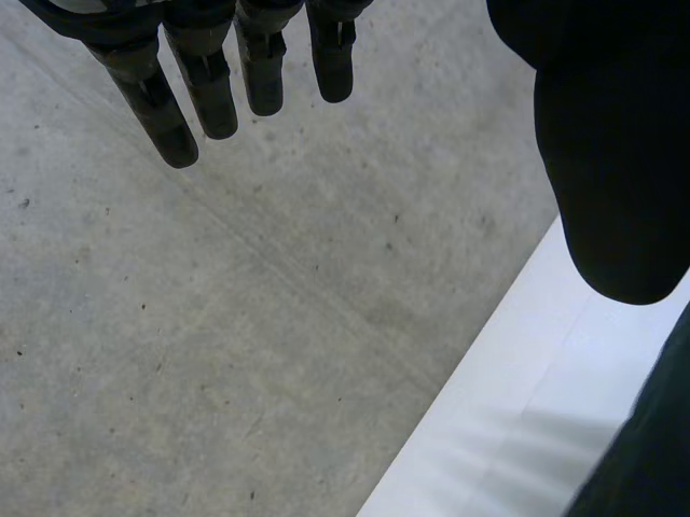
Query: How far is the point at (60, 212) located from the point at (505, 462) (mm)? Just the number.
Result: 496
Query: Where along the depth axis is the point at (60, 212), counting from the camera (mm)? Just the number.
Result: 460
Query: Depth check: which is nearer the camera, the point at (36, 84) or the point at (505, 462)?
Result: point at (505, 462)
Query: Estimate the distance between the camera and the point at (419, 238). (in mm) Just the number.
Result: 532
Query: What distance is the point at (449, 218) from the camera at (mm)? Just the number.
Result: 545
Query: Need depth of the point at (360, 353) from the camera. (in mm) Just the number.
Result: 486
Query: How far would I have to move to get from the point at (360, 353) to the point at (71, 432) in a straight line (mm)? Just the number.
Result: 304
